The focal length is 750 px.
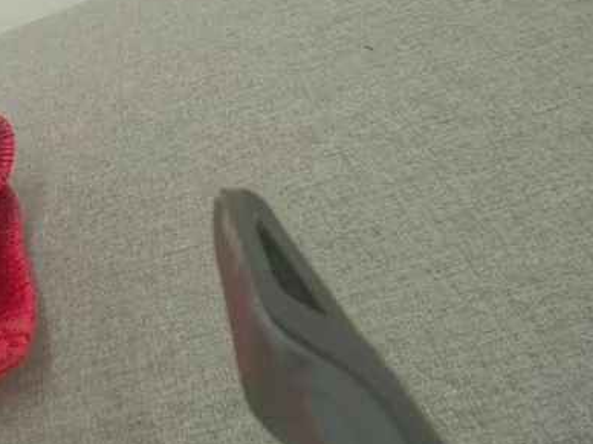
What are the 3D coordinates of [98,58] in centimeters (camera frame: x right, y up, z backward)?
(-8.9, 7.5, -33.4)

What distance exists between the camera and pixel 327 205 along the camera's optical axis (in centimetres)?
23.8

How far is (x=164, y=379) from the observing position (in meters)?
0.206

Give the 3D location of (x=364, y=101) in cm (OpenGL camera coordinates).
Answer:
(2.2, 4.1, -26.7)

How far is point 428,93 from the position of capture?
10.43 inches

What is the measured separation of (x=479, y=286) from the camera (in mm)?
212

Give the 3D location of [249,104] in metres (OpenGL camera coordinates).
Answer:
(-0.017, 0.043, -0.279)

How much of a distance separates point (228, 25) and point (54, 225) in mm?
127

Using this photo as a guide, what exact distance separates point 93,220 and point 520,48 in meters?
0.153

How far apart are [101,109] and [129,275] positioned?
0.314 feet

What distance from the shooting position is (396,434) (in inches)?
2.99

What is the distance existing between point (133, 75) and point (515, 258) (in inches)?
6.69

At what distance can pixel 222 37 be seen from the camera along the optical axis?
0.320 m

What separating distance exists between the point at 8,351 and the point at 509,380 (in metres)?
0.119

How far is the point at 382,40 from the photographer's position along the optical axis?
0.291 m

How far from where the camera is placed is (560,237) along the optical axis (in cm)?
21.8

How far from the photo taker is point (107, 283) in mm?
232

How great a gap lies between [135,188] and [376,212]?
8.1 cm
